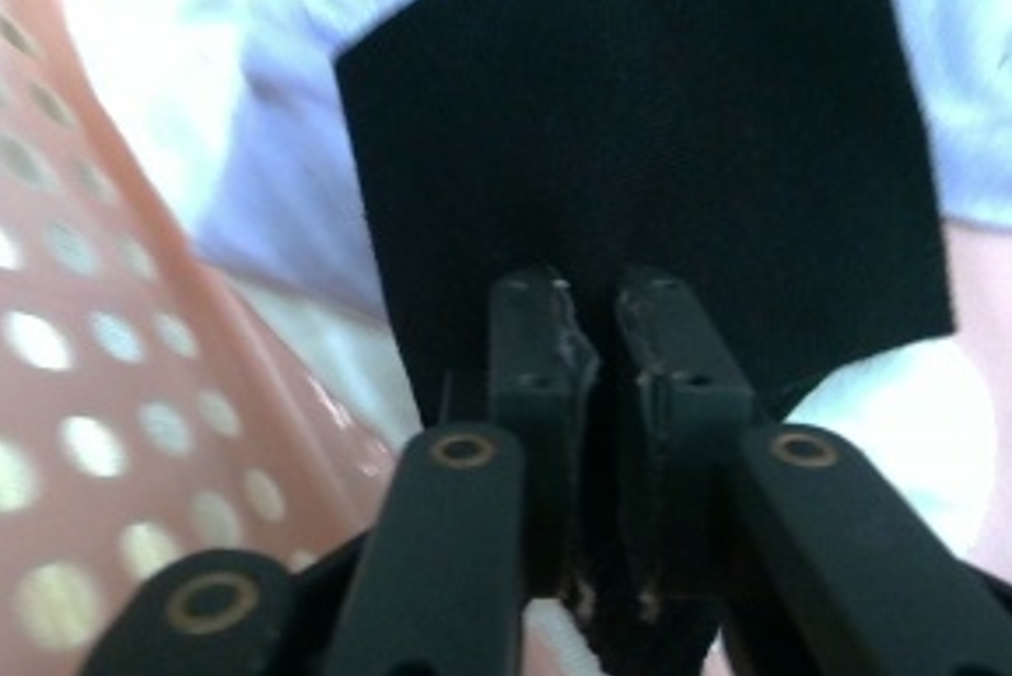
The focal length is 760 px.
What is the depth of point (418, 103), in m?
0.112
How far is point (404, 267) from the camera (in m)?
0.111
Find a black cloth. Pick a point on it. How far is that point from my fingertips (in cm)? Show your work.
Where the fingertips would meet: pixel (577, 327), depth ≈ 11.2 cm
Black cloth: pixel (635, 99), depth ≈ 12.3 cm
Ahead = object depth - fingertip depth = 12.3 - 11.2 = 1.1 cm
Right of the fingertips ≈ 1.0 cm
Down from the fingertips ≈ -3.6 cm
Distance = √(ahead² + right² + down²) = √(1.1² + 1.0² + (-3.6)²) = 3.9 cm
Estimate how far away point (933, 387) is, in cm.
13.0
